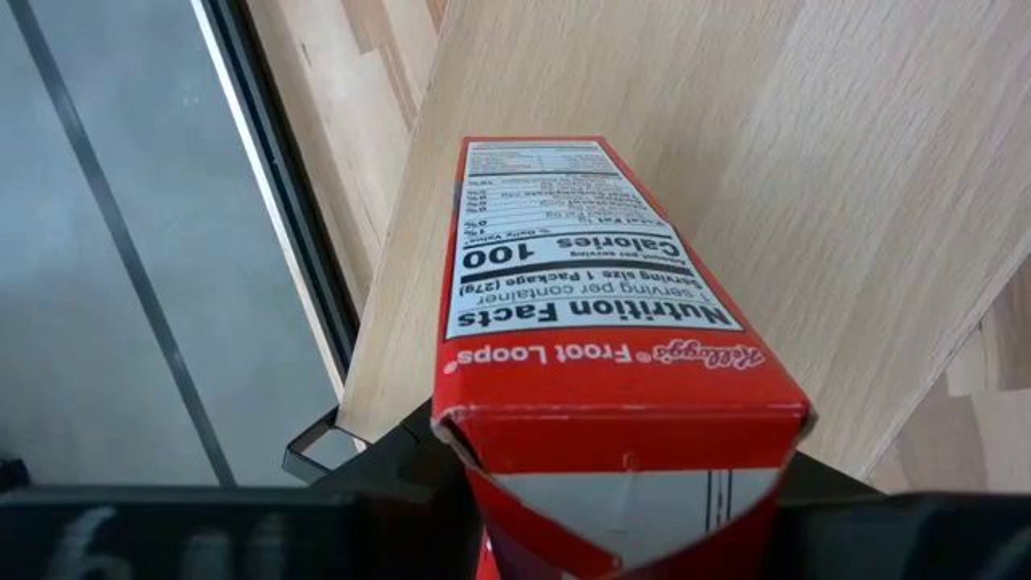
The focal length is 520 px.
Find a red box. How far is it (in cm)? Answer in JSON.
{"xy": [624, 418], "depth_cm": 5.7}
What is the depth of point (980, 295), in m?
0.158
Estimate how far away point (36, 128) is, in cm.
151.4
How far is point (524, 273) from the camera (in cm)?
7.4
